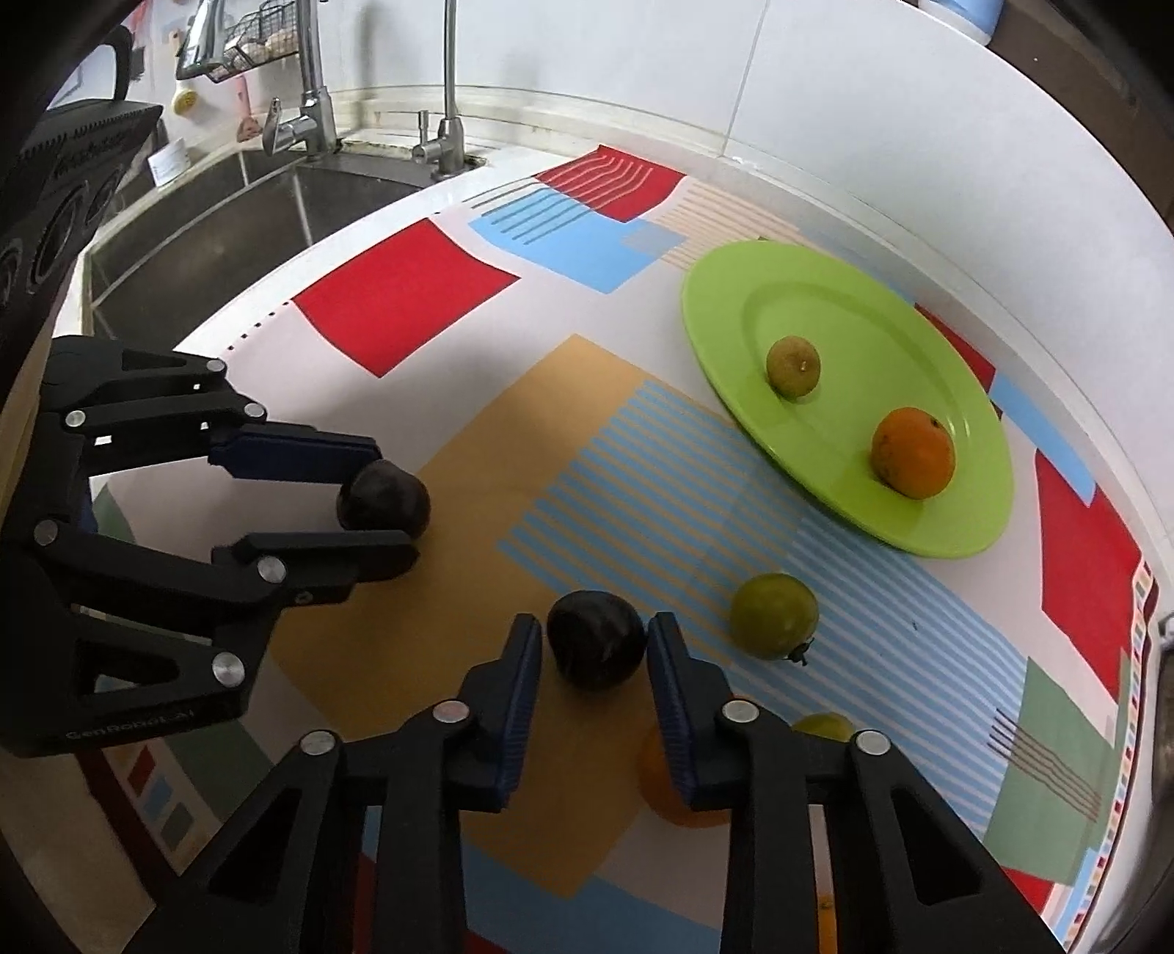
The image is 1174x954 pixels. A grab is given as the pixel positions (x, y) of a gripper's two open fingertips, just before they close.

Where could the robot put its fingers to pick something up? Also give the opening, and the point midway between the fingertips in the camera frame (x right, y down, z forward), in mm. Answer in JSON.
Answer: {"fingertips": [[726, 558], [798, 703]], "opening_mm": 55, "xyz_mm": [55, 41, 136]}

